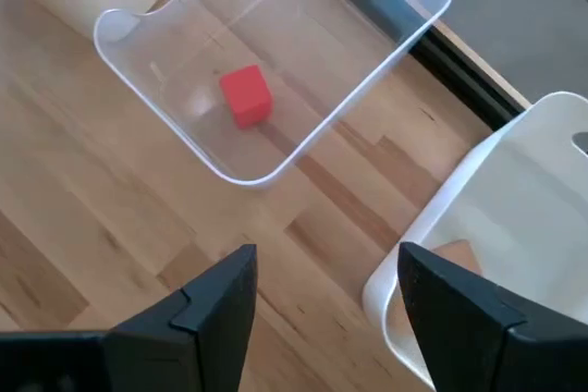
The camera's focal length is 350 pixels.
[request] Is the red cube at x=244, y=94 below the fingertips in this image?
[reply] no
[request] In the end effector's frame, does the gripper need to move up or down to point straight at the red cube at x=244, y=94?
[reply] up
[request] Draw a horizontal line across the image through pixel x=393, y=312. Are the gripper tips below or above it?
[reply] above
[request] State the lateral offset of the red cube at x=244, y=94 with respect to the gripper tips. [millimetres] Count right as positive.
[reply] -49
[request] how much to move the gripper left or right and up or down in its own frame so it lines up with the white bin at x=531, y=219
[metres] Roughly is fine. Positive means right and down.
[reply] [0.18, 0.06]
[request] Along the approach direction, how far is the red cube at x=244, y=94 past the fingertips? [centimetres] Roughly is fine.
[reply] 17
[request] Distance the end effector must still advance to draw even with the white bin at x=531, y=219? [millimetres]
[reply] 166
